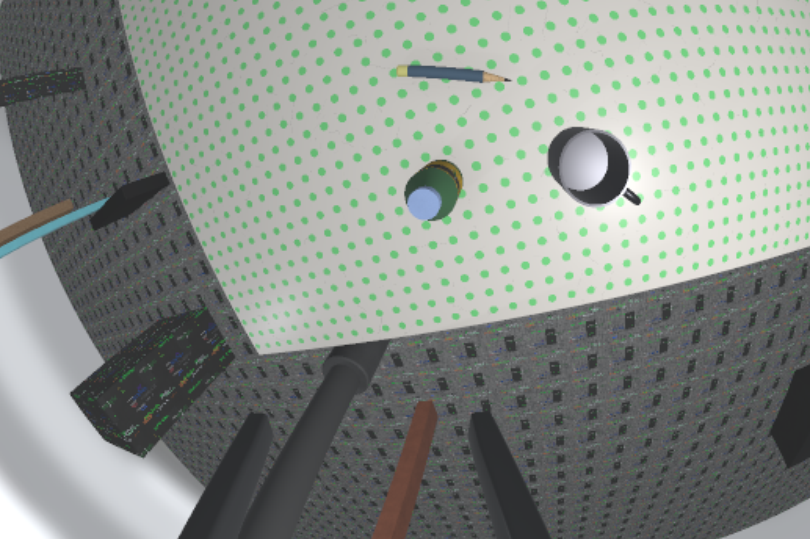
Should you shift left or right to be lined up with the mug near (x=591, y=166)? right
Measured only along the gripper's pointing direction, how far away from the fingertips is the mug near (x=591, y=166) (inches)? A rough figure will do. about 11 in
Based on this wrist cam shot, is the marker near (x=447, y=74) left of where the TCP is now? no
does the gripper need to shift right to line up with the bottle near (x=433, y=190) yes
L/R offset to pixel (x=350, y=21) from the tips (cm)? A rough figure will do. left: 4 cm
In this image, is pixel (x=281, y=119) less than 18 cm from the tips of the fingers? no
